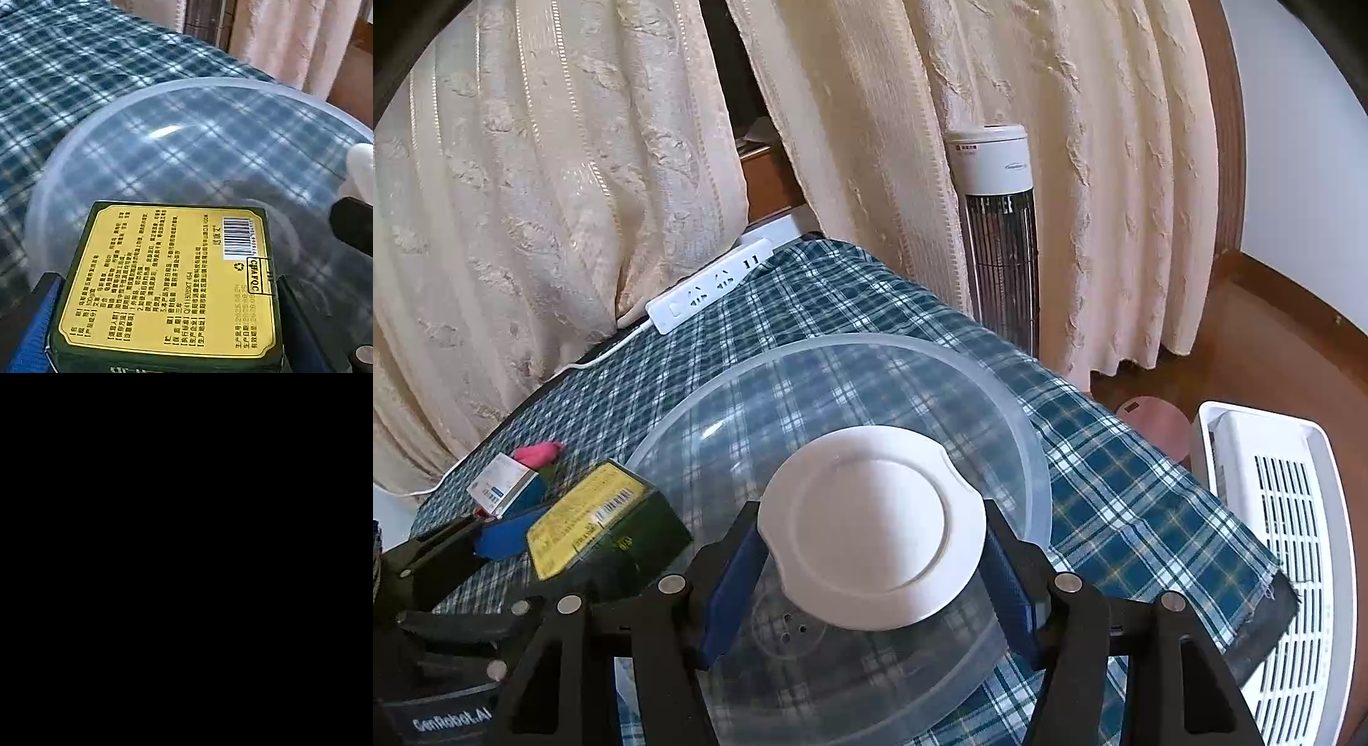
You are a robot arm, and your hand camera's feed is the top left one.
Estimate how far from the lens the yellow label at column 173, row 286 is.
0.106 meters
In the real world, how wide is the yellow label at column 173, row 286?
0.059 meters
